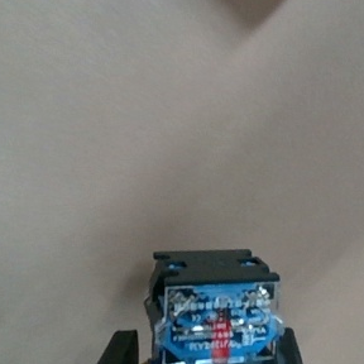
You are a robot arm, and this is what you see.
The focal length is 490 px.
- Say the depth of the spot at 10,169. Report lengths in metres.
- Close to 0.173 m.
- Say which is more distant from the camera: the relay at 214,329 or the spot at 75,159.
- The spot at 75,159.
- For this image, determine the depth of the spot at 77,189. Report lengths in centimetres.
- 17.8 cm from the camera.
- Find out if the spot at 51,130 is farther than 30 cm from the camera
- No.
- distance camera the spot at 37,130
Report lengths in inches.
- The spot at 37,130 sits about 6.7 in away.
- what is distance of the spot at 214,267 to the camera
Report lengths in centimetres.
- 14.4 cm or so.
